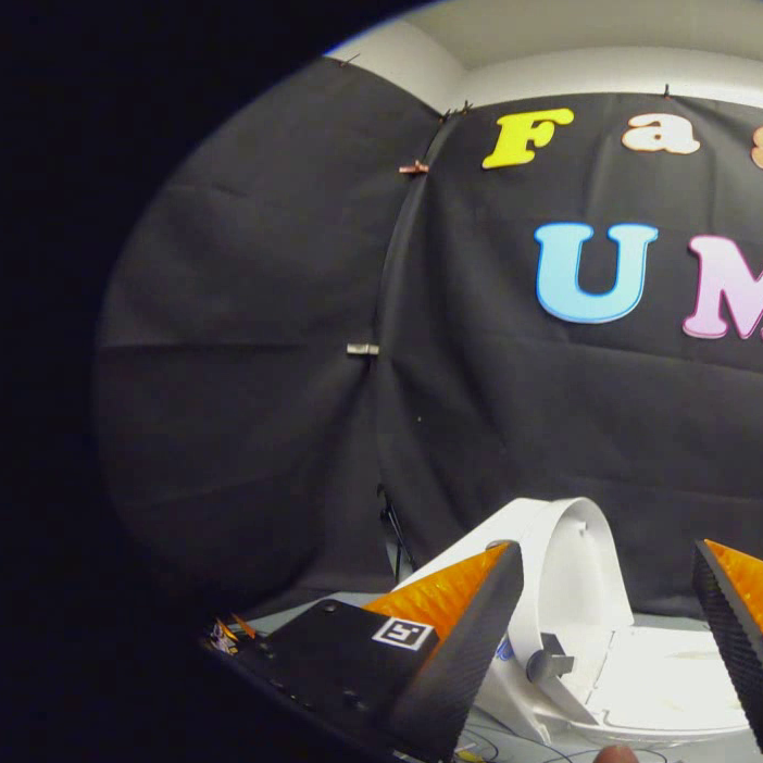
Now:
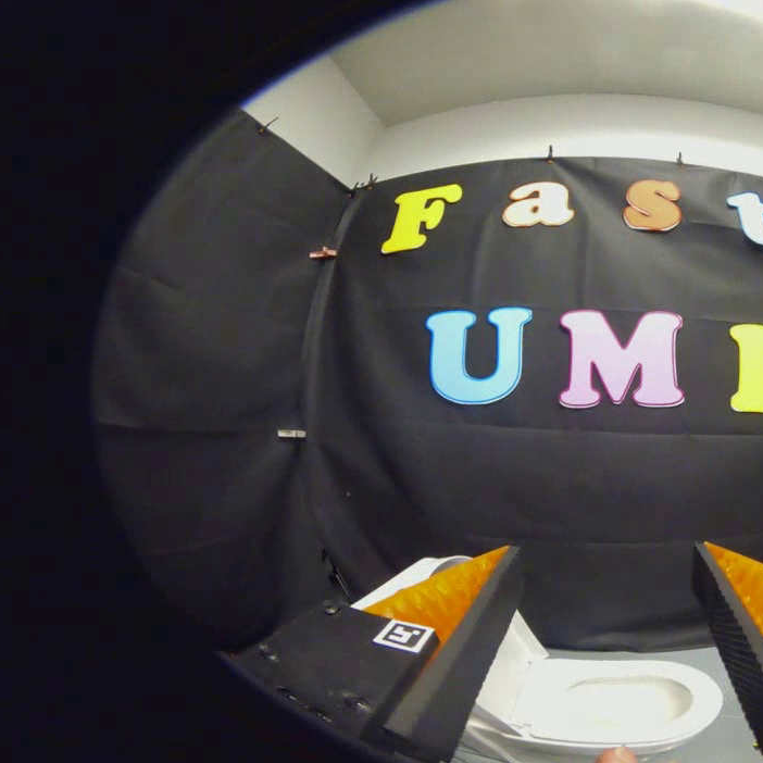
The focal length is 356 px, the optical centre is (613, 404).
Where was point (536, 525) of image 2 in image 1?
[636, 466]
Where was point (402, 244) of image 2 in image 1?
[507, 159]
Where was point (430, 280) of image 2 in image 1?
[540, 195]
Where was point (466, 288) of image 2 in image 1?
[582, 204]
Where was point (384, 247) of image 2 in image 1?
[485, 162]
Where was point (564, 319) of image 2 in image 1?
[694, 242]
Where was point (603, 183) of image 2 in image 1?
[727, 123]
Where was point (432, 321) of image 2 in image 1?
[542, 232]
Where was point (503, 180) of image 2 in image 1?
[618, 110]
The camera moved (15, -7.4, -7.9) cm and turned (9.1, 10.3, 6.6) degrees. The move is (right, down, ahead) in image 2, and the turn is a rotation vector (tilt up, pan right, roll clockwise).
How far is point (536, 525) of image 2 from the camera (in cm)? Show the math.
In image 1: (636, 466)
Lens distortion: too large to triangulate
Depth by eye: about 97.4 cm
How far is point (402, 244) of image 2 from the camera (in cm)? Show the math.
In image 1: (507, 159)
Lens distortion: too large to triangulate
Depth by eye: about 99.6 cm
